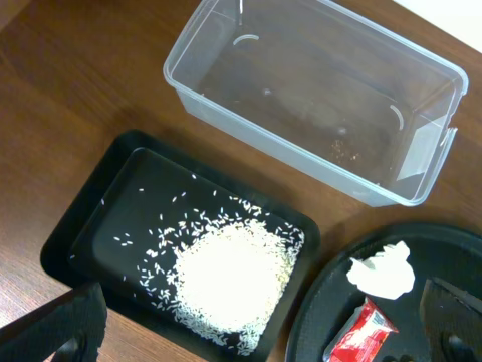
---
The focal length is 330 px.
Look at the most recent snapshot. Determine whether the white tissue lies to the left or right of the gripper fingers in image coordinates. right
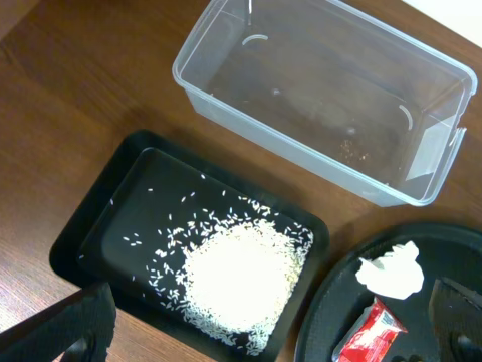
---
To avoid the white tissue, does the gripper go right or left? left
